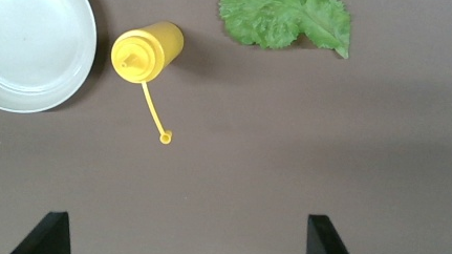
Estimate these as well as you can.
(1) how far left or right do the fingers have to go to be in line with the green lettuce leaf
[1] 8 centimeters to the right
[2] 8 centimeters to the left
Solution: 1
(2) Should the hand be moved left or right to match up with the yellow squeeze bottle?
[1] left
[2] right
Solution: 1
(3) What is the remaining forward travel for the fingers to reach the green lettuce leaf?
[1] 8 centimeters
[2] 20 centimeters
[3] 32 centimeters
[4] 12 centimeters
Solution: 3
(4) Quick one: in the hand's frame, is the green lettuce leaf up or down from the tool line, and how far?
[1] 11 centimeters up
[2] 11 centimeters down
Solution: 1
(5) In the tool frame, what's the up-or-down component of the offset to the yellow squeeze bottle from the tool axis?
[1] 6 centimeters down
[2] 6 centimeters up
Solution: 2
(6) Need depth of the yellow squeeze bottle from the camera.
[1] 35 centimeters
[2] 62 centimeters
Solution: 1
